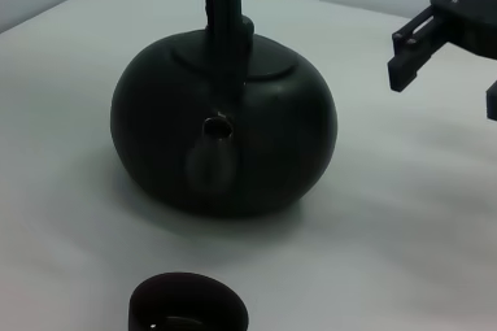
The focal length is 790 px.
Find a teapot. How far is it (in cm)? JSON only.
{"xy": [223, 118], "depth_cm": 40.8}
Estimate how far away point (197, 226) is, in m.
0.447
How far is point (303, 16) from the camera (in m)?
0.823
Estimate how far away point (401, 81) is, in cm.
46.1
